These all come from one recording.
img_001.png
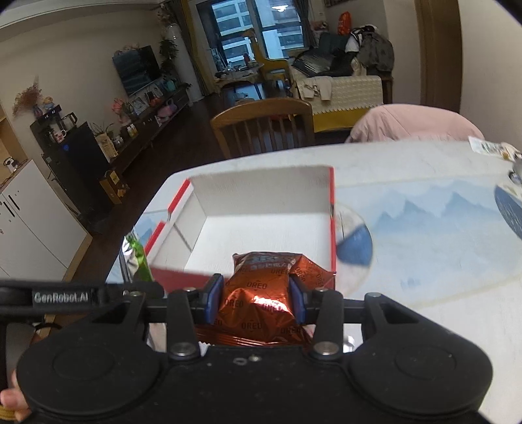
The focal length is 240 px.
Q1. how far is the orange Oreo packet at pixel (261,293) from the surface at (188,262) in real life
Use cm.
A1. 35.4

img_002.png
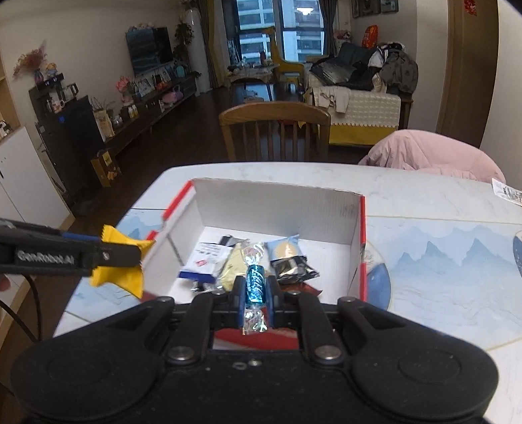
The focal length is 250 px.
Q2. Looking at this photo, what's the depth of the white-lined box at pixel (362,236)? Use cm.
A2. 28.0

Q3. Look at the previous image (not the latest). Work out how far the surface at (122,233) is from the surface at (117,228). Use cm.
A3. 12.5

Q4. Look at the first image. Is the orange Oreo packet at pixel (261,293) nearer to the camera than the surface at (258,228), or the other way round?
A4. orange Oreo packet at pixel (261,293)

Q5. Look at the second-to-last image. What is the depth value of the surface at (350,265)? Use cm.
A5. 36.3

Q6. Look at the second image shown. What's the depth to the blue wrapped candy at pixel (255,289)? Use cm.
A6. 12.8

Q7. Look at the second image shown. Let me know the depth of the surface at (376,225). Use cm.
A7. 42.8

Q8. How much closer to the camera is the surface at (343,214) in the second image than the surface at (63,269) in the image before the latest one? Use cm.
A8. 117.7

